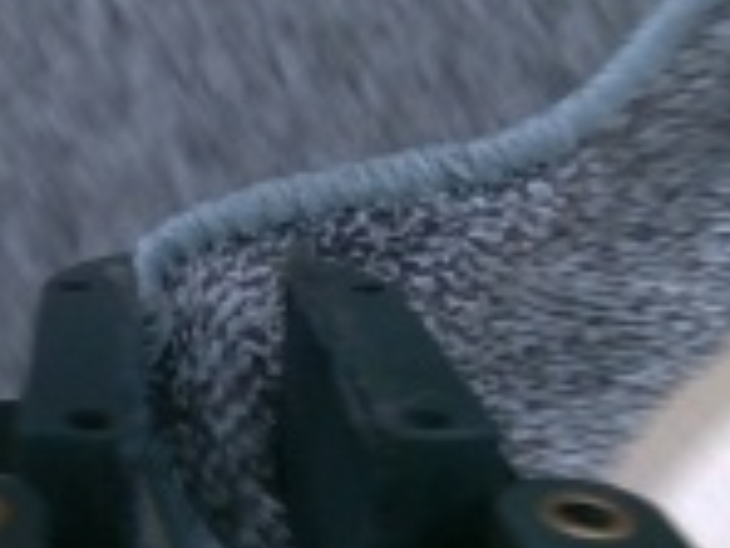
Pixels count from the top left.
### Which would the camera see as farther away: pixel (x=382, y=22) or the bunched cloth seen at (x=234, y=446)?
pixel (x=382, y=22)

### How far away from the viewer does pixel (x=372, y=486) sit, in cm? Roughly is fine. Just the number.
8

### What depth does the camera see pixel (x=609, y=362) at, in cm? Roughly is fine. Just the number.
16

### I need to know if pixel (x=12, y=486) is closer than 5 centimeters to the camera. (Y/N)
N

